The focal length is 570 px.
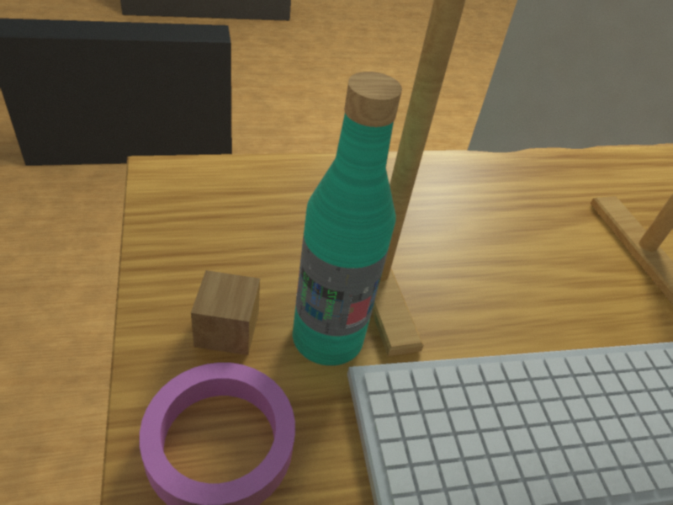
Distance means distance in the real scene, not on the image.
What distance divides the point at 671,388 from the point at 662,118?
216 mm

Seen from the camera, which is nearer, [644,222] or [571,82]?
[571,82]

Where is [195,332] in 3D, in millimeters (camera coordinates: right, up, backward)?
(-108, -62, -441)

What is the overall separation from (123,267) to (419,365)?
10.57 inches

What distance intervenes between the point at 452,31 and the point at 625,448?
0.32 metres

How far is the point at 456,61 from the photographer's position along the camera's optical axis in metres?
2.68

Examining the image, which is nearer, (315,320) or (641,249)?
(315,320)

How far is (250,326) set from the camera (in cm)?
43.6

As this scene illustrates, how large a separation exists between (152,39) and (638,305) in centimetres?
146.8

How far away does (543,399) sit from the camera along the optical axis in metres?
0.44

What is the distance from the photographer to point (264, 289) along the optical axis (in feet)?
1.66

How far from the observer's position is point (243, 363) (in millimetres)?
450

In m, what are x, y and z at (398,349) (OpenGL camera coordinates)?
(0.050, -0.079, -0.466)

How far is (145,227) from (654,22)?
17.35 inches

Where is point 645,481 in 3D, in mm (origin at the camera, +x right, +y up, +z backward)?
(217, -161, -403)

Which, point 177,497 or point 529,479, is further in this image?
point 529,479

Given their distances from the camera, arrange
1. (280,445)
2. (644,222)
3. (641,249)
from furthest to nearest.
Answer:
(644,222) → (641,249) → (280,445)

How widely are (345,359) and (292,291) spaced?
0.279 feet

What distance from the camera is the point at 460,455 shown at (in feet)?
1.32

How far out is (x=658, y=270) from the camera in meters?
0.57

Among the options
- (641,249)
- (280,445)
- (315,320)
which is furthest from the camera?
(641,249)

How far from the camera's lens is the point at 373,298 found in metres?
0.42

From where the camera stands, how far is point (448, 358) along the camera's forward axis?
1.564 feet
